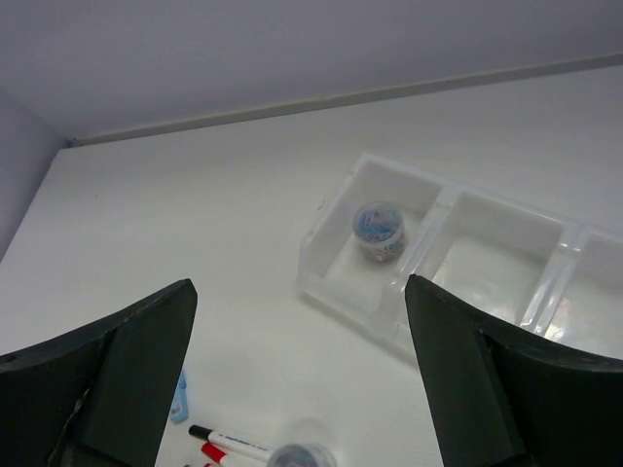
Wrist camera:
is the camera less than 95 cm away from the surface at (549, 26)

yes

Depth of the surface at (116, 199) from the viewer (cm)? Digits only.

70.9

What's the depth to the surface at (48, 369) (cm)? Digits only.

6.9

